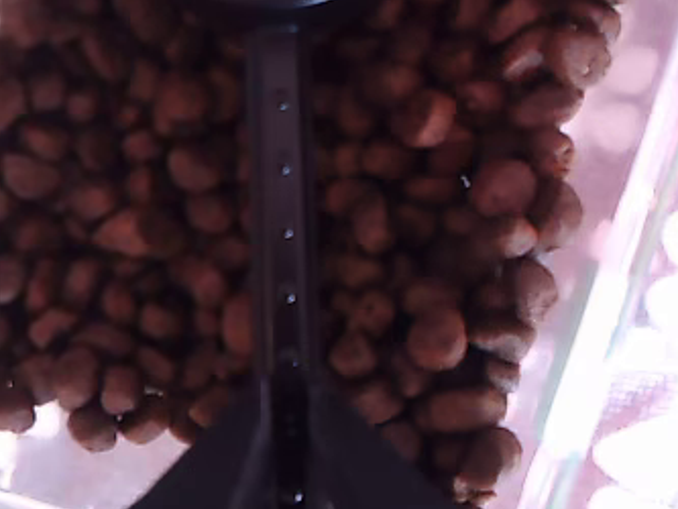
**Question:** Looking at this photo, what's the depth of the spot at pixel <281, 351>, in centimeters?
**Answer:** 13.3

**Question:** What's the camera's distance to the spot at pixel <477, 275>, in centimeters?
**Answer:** 14.5

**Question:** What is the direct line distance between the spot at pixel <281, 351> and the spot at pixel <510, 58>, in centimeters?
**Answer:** 5.5

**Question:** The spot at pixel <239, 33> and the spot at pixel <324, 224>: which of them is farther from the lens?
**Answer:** spot at pixel <324, 224>

